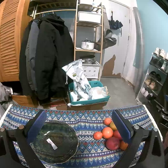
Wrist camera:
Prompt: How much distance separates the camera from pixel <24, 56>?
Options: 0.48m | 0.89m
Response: 0.48m

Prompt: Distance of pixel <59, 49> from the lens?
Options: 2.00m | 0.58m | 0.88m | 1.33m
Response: 0.58m

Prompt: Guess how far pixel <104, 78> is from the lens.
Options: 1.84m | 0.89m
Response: 1.84m

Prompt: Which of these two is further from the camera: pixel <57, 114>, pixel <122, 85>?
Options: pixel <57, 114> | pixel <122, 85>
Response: pixel <122, 85>

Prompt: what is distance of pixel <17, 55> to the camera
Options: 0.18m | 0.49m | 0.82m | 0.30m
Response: 0.49m

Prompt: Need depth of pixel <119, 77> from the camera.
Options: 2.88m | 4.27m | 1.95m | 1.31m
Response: 1.95m

